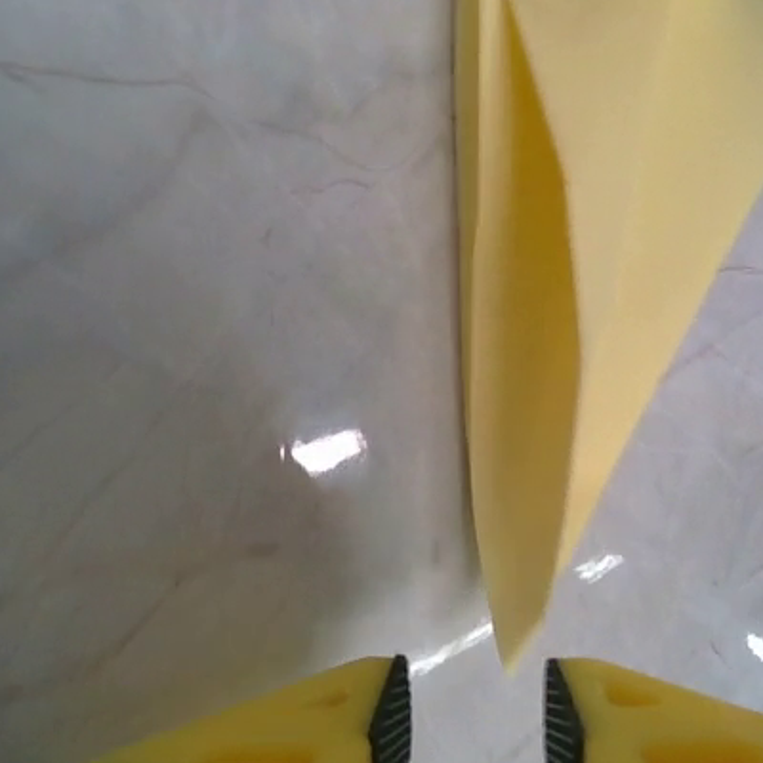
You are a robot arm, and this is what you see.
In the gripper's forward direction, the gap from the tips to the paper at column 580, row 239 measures 40 mm.
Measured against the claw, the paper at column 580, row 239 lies right.
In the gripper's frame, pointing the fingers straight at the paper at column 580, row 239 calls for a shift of 15 mm right and 47 mm up.
